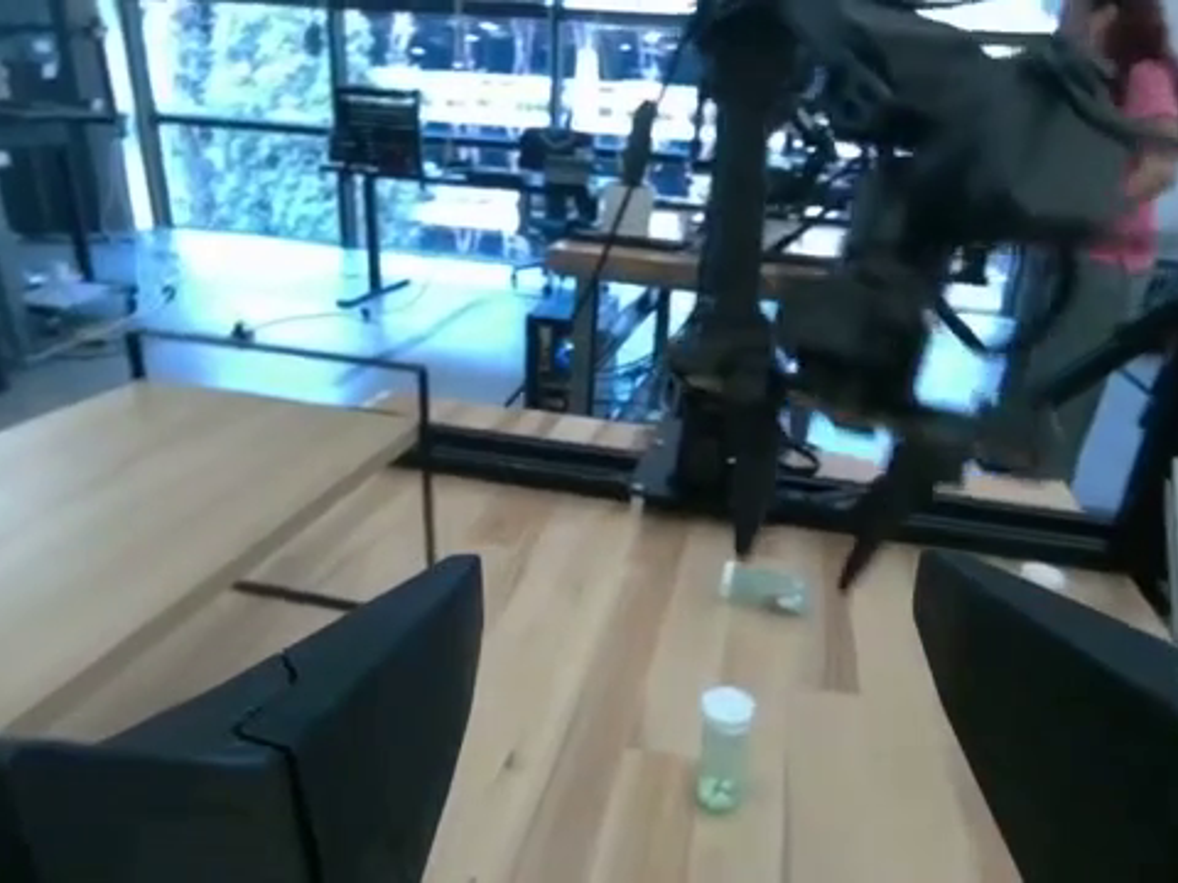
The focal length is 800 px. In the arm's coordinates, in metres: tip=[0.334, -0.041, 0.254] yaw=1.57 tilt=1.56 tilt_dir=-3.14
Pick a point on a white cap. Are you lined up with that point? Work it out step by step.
White cap: at (725, 700)
Where the gripper would land, going straight down: below the picture
Offset right in the picture ~ 0.057 m
Offset up in the picture ~ 0.230 m
Picture right, in the arm's axes = (cos(yaw), sin(yaw)) = (cos(1.57), sin(1.57)) = (0.001, 1.000)
Picture up, in the arm's axes = (-sin(yaw), cos(yaw)) = (-1.000, 0.001)
Move = offset right * picture right + offset up * picture up = 0.057 * (0.001, 1.000) + 0.230 * (-1.000, 0.001) = (-0.230, 0.057) m
New position = tip + move = (0.334, -0.041) + (-0.230, 0.057) = (0.104, 0.016) m
Length of the move = sqrt((-0.230)**2 + 0.057**2) = 0.237 m
Lined up (within 0.02 m)? 0.237 >= 0.02, so no
